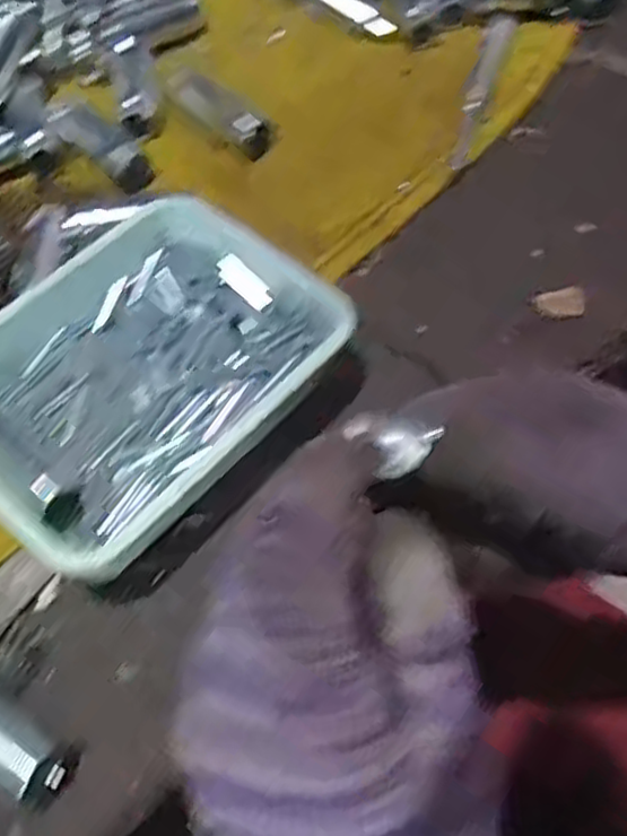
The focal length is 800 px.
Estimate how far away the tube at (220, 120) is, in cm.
47.5
